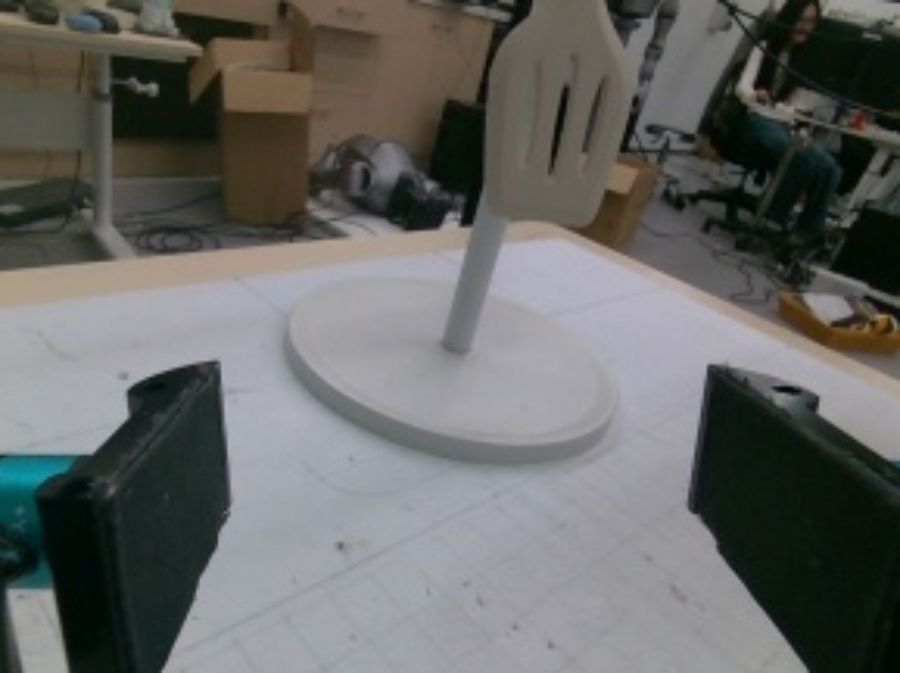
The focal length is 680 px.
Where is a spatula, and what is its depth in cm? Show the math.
Position in the image: (562, 82)
Opposite edges: (486, 169), (602, 189)
Apparent span = sqrt((602 - 486)**2 + (189 - 169)**2) = 118 px
Actual span ~ 6.3 cm
Depth = focal length * actual span / apparent span = 680 * 6.3 / 118 = 36.3 cm
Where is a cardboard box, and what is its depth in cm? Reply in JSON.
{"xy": [256, 73], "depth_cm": 209.1}
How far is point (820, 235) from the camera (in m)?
3.62
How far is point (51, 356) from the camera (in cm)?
35.0
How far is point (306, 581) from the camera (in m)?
0.25
